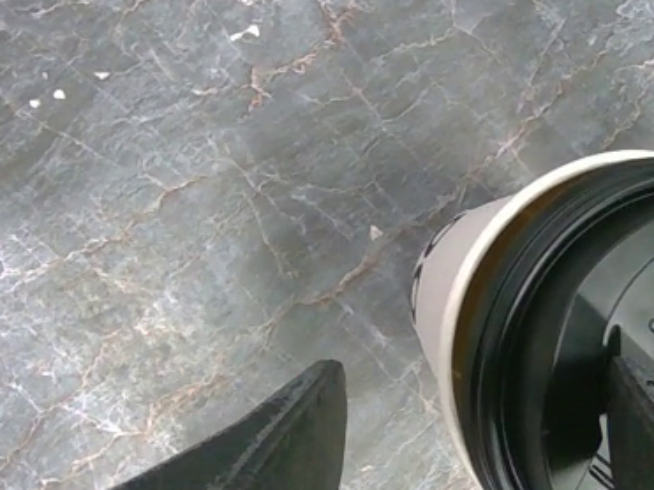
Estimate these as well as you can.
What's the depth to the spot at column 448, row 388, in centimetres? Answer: I'd estimate 15.8 cm.
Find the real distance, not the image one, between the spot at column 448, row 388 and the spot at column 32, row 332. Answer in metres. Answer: Close to 0.150 m.
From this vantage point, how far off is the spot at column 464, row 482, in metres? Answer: That's 0.268 m.
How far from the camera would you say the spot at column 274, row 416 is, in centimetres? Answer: It's 11.3 cm away.
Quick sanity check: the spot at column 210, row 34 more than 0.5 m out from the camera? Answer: No.
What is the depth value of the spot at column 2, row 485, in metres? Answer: I'd say 0.257 m.
